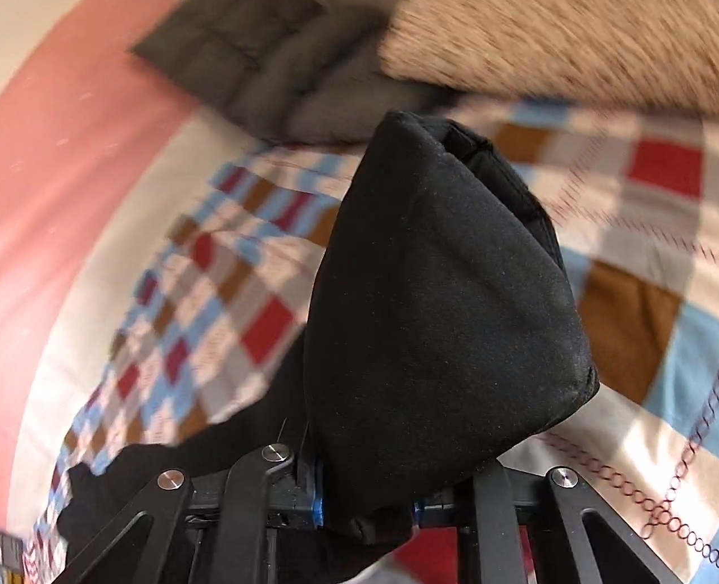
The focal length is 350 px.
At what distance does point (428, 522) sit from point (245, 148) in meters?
0.81

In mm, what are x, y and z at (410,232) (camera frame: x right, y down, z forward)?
(11, -13, 73)

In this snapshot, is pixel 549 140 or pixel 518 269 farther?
pixel 549 140

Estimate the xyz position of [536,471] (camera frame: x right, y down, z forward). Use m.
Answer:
(0.092, 0.093, 0.145)

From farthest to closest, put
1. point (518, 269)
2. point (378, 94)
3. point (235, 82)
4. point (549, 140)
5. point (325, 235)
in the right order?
point (235, 82), point (378, 94), point (325, 235), point (549, 140), point (518, 269)

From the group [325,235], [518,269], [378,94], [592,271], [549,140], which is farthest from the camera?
[378,94]

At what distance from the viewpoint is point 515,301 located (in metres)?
0.07

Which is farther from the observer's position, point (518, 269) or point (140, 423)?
point (140, 423)

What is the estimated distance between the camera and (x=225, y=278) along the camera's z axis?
498 mm

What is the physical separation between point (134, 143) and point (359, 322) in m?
0.76

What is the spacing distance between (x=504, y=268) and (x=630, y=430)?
14.2 cm

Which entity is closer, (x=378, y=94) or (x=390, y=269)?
(x=390, y=269)

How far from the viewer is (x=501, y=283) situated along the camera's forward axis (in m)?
0.07

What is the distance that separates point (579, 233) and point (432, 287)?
7.62 inches

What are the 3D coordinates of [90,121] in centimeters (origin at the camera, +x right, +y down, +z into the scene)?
(-56.2, -35.9, 49.5)

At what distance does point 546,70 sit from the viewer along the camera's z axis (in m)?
0.26

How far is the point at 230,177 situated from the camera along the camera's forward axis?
0.70 meters

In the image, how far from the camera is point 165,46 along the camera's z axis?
48.0 cm

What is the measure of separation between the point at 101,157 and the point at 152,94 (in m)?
0.17

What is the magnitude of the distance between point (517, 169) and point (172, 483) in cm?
31.2

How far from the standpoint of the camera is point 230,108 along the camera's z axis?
0.61 m

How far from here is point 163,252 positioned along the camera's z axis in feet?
2.21

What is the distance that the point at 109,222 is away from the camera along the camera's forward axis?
1.955 feet
